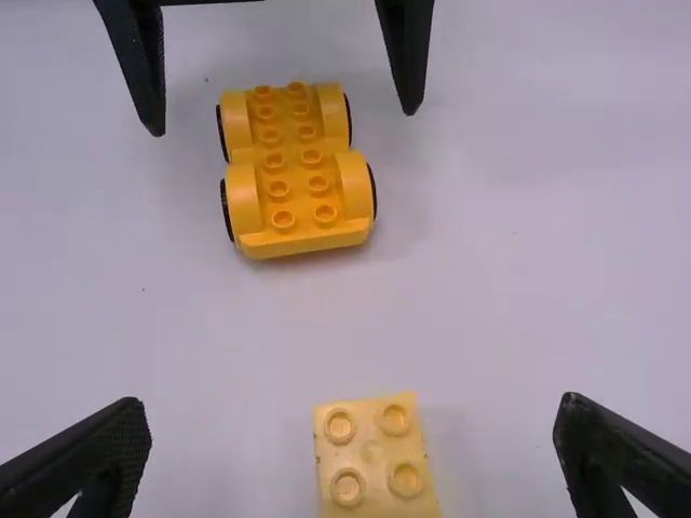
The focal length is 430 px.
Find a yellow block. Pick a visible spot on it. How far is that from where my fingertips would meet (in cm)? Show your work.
Where the fingertips would meet: pixel (349, 419), depth: about 9.5 cm
Yellow block: pixel (373, 474), depth: about 11.7 cm
Ahead = object depth - fingertip depth = 11.7 - 9.5 = 2.2 cm
Right of the fingertips: about 0.7 cm
Down from the fingertips: about 2.4 cm
Straight-line distance = sqrt(ahead^2 + right^2 + down^2) = sqrt(2.2^2 + 0.7^2 + 2.4^2) = 3.3 cm
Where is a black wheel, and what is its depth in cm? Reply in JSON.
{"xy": [224, 199], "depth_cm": 16.5}
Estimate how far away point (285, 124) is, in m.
0.193
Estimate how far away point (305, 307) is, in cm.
16.7
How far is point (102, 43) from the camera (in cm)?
26.0
